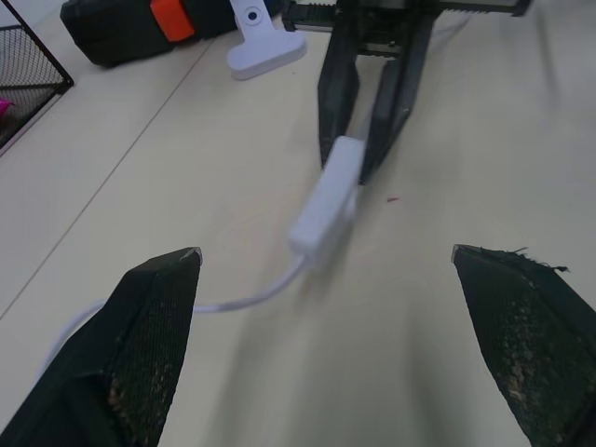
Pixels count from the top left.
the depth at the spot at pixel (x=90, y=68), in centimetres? 46.1 centimetres
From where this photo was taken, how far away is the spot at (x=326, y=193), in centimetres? 13.5 centimetres
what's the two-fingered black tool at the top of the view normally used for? gripping and holding objects
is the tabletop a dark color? No, the tabletop is a pale, whitish color.
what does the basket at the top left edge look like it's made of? black metal mesh
